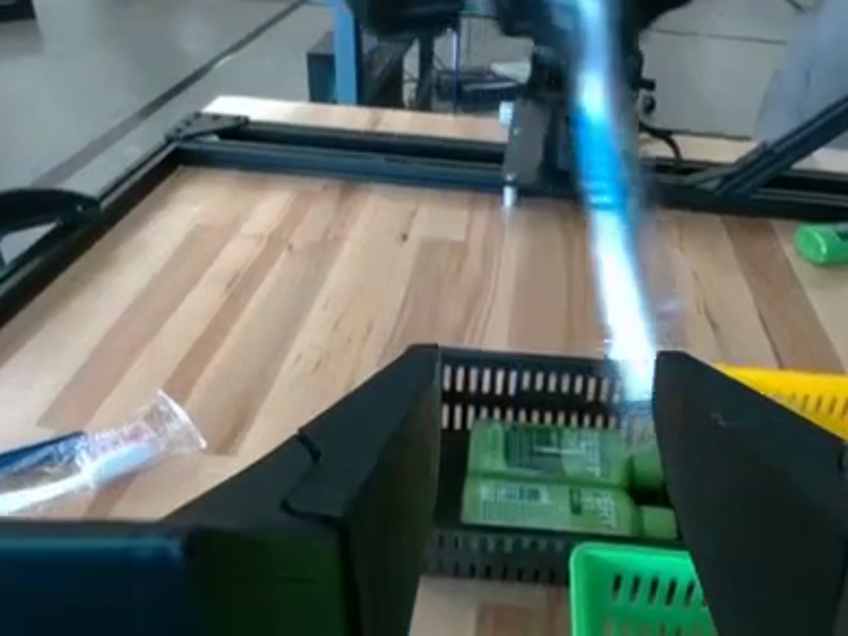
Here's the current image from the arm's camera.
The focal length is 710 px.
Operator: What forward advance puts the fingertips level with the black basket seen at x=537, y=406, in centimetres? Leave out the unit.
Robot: 23.2
